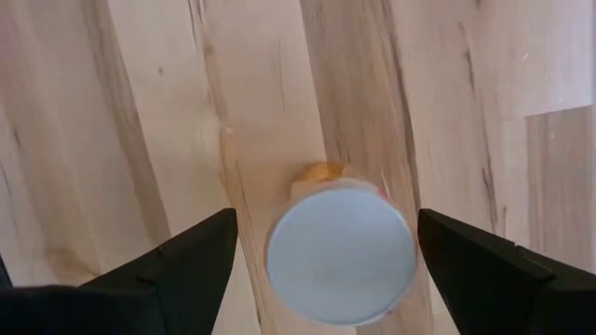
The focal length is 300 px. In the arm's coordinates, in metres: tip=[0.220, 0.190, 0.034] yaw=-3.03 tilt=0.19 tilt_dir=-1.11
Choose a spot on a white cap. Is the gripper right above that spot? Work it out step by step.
White cap: pixel (342, 254)
Spot straight below the gripper: (333, 219)
Offset right in the image ~ 0.002 m
Offset up in the image ~ -0.004 m
Image right, in the arm's axes = (cos(yaw), sin(yaw)) = (cos(-3.03), sin(-3.03)) = (-0.994, -0.111)
Image up, in the arm's axes = (-sin(yaw), cos(yaw)) = (0.111, -0.994)
Move = offset right * image right + offset up * image up = 0.002 * (-0.994, -0.111) + (-0.004) * (0.111, -0.994) = (-0.002, 0.004) m
New position = tip + move = (0.220, 0.190) + (-0.002, 0.004) = (0.218, 0.194) m
Length of the move = sqrt((-0.002)**2 + 0.004**2) = 0.004 m
Lined up (within 0.02 m)? 0.004 < 0.02, so yes
